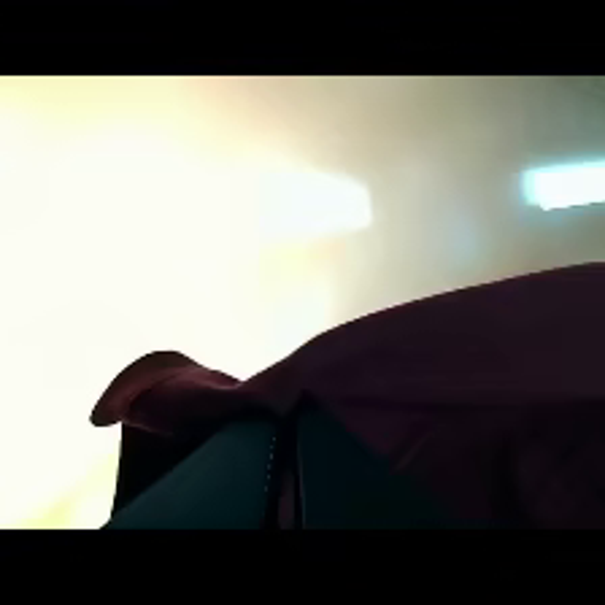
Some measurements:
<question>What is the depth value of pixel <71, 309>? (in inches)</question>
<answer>10.3 inches</answer>
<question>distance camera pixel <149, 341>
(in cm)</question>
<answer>27.5 centimetres</answer>
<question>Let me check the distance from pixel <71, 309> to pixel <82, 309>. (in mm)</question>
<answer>4 millimetres</answer>
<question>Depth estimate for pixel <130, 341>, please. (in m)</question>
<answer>0.272 metres</answer>
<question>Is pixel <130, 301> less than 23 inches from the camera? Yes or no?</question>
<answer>yes</answer>
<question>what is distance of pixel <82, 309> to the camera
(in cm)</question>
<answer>26.3 centimetres</answer>
